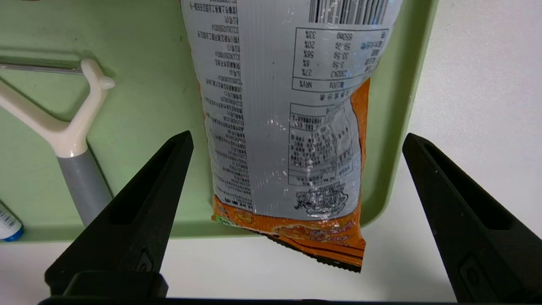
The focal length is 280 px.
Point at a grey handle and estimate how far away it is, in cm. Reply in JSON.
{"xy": [87, 187], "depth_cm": 18.0}
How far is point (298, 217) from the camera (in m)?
0.144
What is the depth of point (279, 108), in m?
0.109
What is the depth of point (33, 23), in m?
0.134
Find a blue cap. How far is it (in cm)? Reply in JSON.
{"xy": [15, 236], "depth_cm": 22.2}
